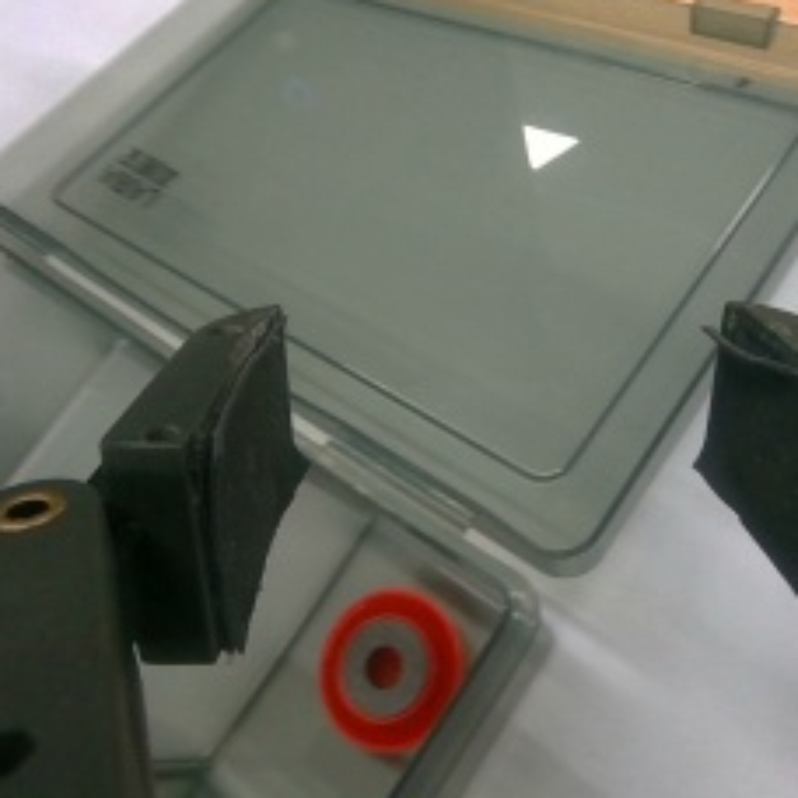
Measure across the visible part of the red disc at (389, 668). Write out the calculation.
Actual size ≈ 2.9 cm
Edges: (346, 733), (433, 602)
Apparent size = √((433 - 346)² + (733 - 602)²) = 157 px
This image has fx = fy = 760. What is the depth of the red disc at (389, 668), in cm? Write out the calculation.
Depth = focal length · actual size / apparent size = 760 · 2.9 / 157 = 14.0 cm
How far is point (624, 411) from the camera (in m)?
0.157
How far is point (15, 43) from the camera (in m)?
0.298
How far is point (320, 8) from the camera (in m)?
0.246
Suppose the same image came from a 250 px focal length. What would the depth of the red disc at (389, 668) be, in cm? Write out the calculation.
Depth = focal length · actual size / apparent size = 250 · 2.9 / 157 = 4.6 cm
